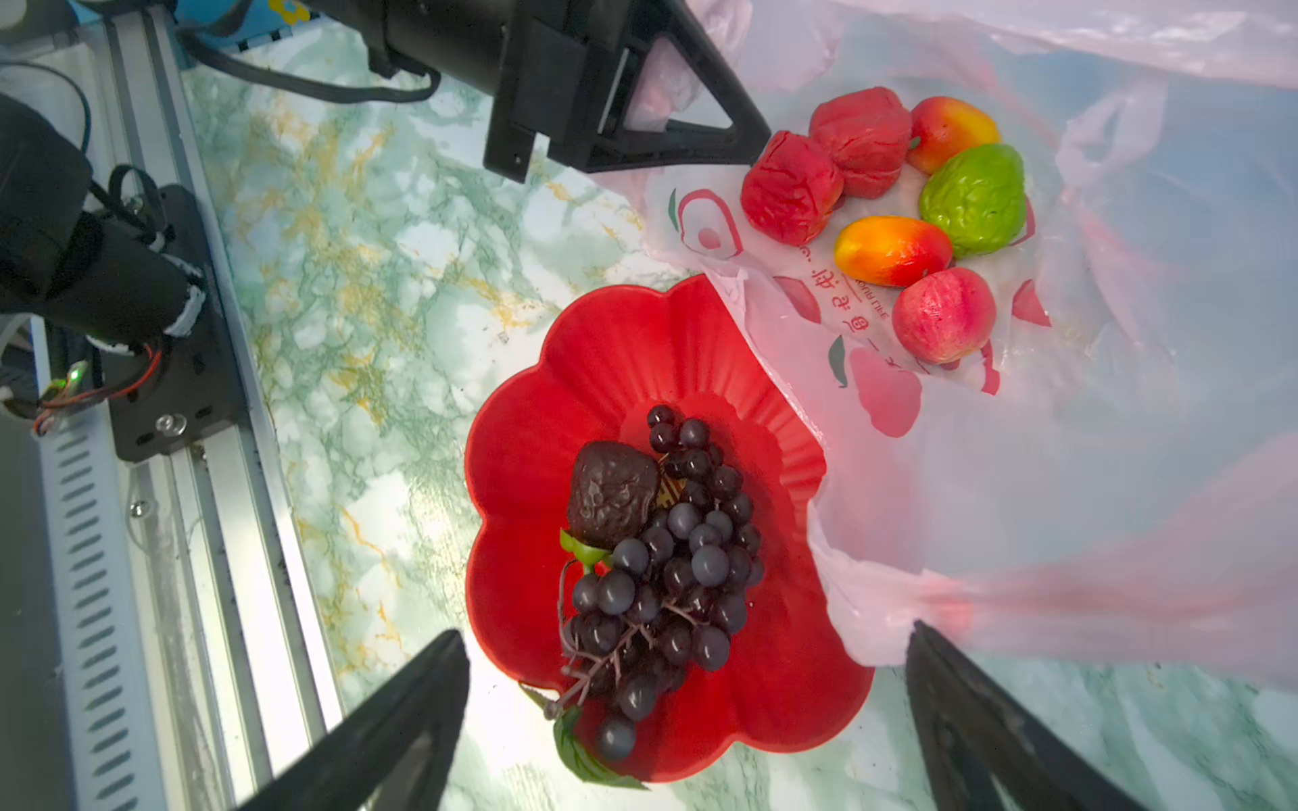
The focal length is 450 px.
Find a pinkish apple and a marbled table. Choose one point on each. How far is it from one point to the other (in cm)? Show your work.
Pinkish apple: pixel (945, 313), depth ≈ 28.6 cm
Marbled table: pixel (366, 281), depth ≈ 33.8 cm
Difference across the image ≈ 40.5 cm
Depth difference = 33.8 - 28.6 = 5.2 cm
Straight-line distance = √(difference across the image² + depth difference²) = √(40.5² + 5.2²) = 40.8 cm
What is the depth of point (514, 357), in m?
0.324
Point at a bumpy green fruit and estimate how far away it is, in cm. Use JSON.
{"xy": [972, 200], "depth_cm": 31.6}
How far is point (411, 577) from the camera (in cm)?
27.7
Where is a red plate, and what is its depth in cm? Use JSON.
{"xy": [604, 352], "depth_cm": 29.9}
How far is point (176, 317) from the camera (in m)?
0.304
